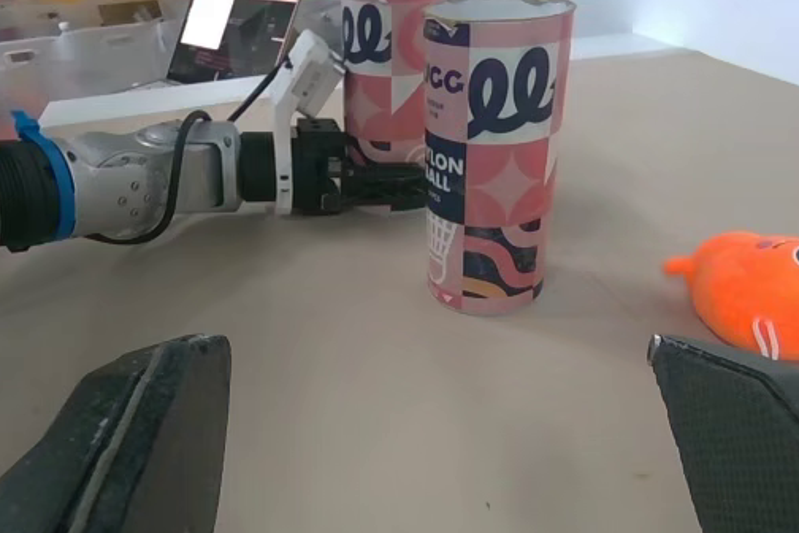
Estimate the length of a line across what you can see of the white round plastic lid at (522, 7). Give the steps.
Real size ≈ 6.6 cm
Endpoints: (427, 11), (574, 5)
Apparent size = √((574 − 427)² + (11 − 5)²) = 147 px
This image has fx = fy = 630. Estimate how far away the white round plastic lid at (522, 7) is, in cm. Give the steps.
Distance from the camera = focal length × real size / apparent size = 630 × 6.6 / 147 = 28.3 cm
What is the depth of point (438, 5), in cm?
29.7
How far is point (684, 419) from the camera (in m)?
0.091
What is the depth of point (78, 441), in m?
0.064
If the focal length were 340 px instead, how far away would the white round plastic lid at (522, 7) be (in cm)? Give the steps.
Distance from the camera = focal length × real size / apparent size = 340 × 6.6 / 147 = 15.3 cm
